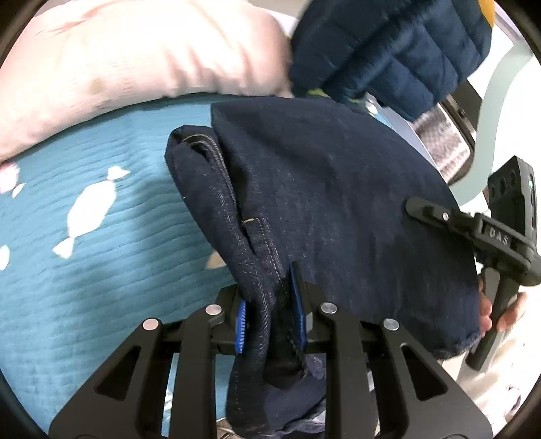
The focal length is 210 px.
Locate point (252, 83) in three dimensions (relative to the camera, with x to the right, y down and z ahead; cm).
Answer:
(-4.1, -29.2, 38.0)

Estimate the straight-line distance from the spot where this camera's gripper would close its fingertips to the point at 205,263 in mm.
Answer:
160

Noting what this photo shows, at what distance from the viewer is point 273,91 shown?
0.411m

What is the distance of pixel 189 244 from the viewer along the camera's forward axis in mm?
262

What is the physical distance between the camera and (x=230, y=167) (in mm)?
150

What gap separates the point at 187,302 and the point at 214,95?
40.7 cm

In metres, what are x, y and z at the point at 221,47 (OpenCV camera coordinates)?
(-0.091, -0.315, 0.279)

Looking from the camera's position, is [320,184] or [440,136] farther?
[440,136]

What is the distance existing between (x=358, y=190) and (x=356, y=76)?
277mm

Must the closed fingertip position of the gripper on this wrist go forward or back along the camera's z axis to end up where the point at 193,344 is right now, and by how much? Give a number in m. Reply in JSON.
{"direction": "back", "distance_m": 0.074}

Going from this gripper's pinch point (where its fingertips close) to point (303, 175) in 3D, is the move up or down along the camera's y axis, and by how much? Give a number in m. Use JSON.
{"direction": "up", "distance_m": 0.073}

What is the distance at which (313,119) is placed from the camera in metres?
0.191

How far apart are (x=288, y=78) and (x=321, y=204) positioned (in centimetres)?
35.7

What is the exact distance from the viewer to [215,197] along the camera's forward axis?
0.111 m

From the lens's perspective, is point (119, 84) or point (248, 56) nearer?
point (119, 84)

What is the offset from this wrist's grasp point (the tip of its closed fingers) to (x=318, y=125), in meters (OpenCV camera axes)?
(0.048, -0.128, 0.060)

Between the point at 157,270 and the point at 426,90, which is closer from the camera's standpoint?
the point at 157,270

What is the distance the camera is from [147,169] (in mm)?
273

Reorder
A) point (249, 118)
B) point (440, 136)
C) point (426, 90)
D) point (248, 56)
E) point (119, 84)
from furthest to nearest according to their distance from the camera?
point (440, 136) → point (426, 90) → point (248, 56) → point (119, 84) → point (249, 118)

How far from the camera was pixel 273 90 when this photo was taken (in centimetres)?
41.0

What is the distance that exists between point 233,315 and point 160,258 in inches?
8.20

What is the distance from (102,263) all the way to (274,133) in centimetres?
26.1

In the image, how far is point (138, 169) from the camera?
0.266m

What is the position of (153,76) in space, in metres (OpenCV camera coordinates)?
(-0.215, -0.258, 0.266)

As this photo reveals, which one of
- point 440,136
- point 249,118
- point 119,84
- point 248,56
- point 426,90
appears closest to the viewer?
point 249,118

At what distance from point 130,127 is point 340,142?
343mm

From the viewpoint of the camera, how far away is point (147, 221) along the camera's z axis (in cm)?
24.8
